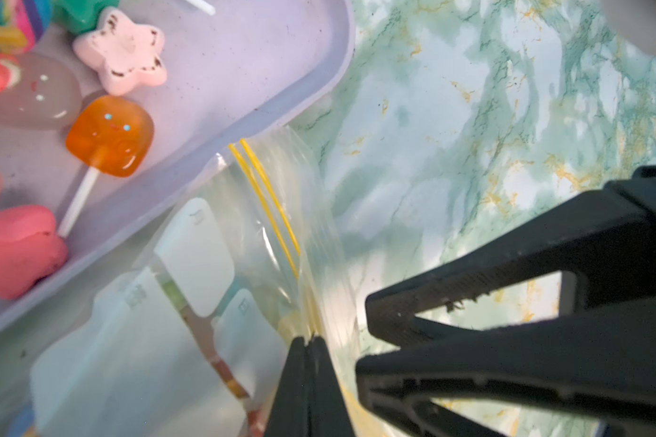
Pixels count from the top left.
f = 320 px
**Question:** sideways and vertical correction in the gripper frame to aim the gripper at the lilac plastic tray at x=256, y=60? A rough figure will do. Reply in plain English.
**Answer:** Move 0.02 metres to the left and 0.07 metres up.

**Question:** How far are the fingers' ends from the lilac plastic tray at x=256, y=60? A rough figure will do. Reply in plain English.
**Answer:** About 0.10 metres straight-line.

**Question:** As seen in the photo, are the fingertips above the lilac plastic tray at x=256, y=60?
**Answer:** No.

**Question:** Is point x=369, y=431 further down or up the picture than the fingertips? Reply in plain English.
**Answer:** Point x=369, y=431 is further down in the picture.

